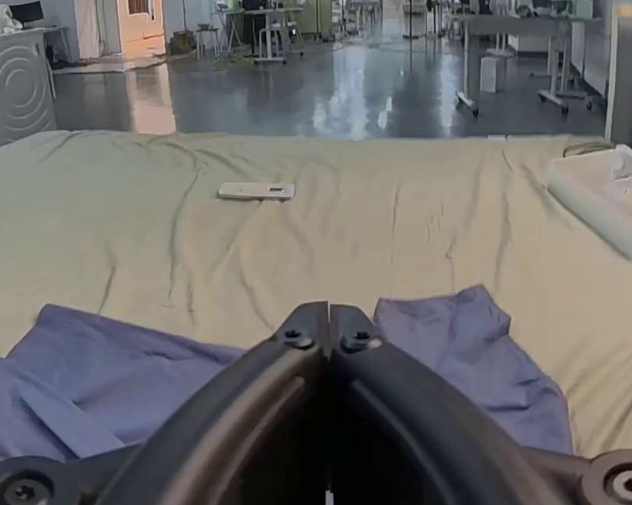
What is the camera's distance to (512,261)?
650mm

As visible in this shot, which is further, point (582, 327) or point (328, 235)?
point (328, 235)

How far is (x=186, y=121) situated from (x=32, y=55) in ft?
4.440

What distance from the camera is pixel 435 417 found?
74mm

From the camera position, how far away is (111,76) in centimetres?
546.4

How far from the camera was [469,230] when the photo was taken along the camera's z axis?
2.424 feet

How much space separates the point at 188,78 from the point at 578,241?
520.8 cm

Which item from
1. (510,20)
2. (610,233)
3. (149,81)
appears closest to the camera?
(610,233)

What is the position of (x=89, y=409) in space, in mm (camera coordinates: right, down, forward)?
(-242, 187, 438)

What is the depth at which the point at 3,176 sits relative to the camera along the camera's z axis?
3.433 ft

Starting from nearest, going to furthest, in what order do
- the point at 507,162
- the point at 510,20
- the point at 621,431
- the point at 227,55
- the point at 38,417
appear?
the point at 621,431 → the point at 38,417 → the point at 507,162 → the point at 510,20 → the point at 227,55

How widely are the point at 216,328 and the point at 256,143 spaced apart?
2.444ft

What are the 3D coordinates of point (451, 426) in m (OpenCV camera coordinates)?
(0.022, 0.031, 0.072)

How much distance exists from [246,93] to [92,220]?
366.3 cm

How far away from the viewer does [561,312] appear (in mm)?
538

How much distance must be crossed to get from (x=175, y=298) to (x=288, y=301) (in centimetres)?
16.2

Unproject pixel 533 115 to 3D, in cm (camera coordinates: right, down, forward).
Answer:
(165.0, -95.1, 294.5)

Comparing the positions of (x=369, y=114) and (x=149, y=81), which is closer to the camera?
(x=369, y=114)

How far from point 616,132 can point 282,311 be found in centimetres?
100.1

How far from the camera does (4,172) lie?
1.079 metres

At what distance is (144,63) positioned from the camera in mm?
6048

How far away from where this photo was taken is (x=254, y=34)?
5912 mm

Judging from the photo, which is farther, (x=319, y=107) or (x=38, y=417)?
(x=319, y=107)
